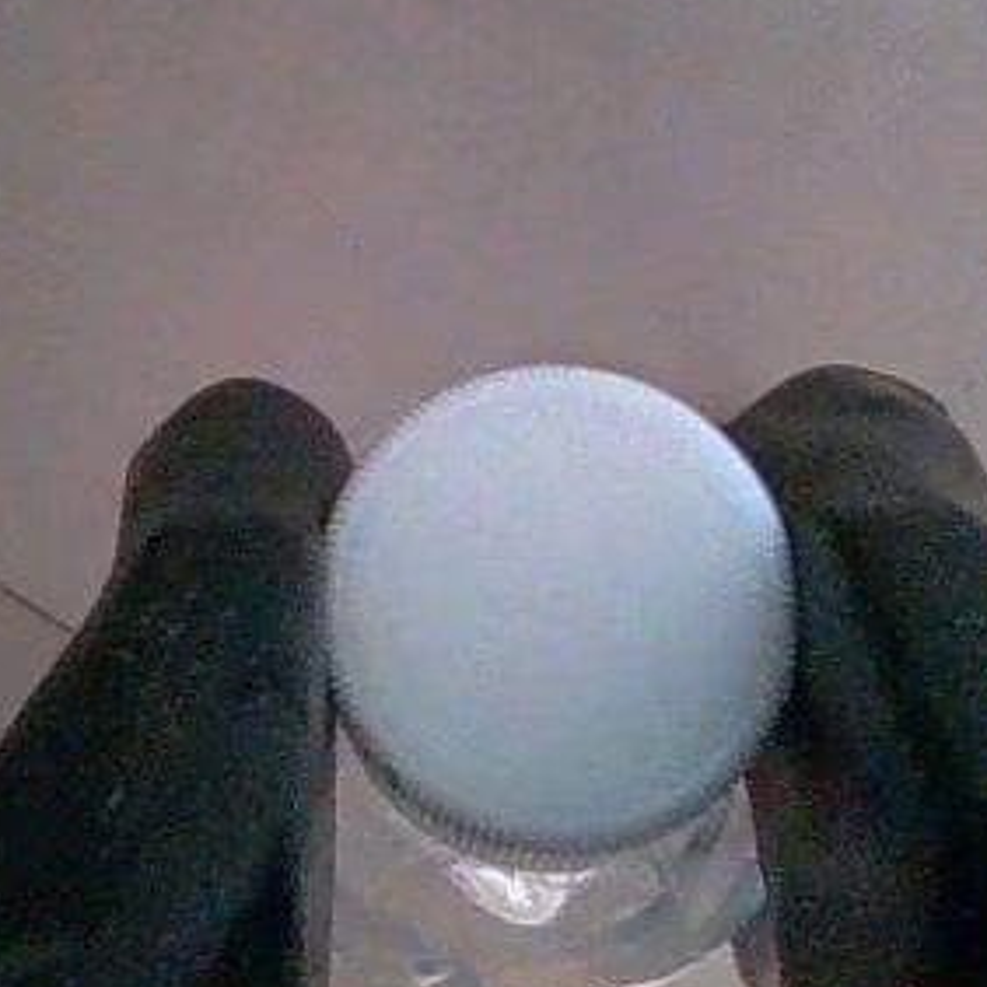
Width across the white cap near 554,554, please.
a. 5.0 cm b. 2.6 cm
b
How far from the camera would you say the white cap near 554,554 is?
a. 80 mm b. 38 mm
a
